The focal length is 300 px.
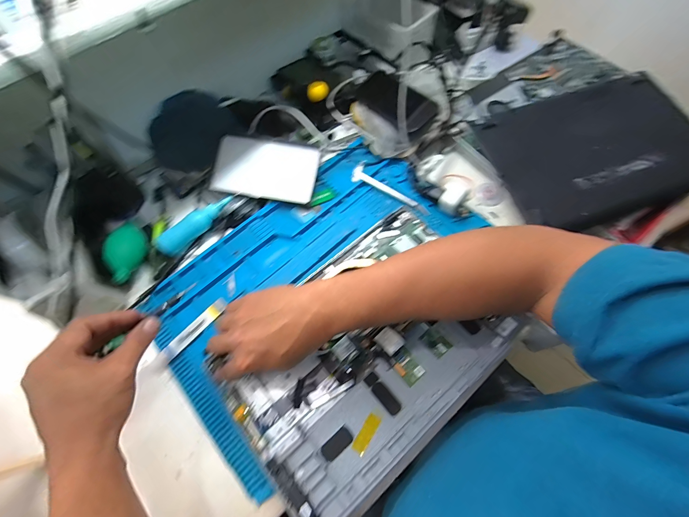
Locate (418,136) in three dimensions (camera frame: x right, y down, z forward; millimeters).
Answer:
(127, -209, 514)

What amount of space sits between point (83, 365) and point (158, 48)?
0.644 metres

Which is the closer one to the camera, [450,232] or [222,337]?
[222,337]

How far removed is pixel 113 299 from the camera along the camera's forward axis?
16.26 inches

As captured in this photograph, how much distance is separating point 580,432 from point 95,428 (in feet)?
1.348

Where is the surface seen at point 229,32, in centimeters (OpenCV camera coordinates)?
(-23.4, -46.2, 61.2)

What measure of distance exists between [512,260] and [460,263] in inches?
1.77

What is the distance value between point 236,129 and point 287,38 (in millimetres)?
243

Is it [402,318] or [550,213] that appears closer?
[402,318]

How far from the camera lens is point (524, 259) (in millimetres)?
278

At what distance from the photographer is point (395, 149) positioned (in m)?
0.512

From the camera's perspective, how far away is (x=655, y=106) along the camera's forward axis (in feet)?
1.651

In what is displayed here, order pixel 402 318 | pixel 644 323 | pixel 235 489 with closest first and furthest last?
pixel 644 323 → pixel 402 318 → pixel 235 489

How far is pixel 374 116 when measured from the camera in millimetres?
515

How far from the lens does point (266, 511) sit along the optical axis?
1.083 feet

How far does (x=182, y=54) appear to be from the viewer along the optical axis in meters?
0.629

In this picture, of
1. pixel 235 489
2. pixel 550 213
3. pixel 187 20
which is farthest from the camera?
pixel 187 20

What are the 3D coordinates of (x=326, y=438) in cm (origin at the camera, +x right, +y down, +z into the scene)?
(-2.1, 20.8, 34.4)

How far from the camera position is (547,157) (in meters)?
0.499

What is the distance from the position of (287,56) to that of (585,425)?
2.577 feet

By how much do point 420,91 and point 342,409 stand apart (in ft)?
1.671

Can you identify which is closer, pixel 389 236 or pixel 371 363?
pixel 371 363

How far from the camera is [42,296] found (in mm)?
356
